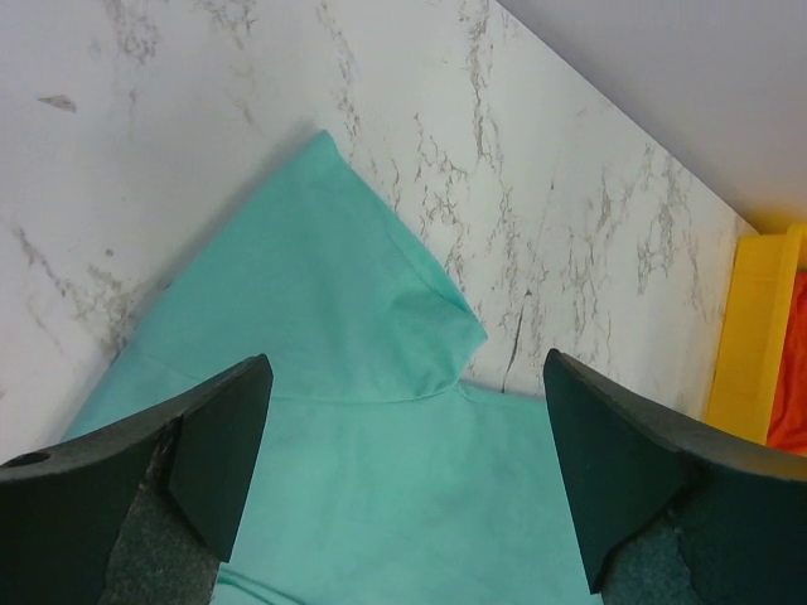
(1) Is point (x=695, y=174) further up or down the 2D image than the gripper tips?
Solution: In the 2D image, point (x=695, y=174) appears further up.
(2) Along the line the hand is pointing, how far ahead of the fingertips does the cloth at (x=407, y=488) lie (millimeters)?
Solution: It's 32 millimeters.
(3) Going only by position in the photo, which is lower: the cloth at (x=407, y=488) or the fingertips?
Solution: The cloth at (x=407, y=488) is lower in the photo.
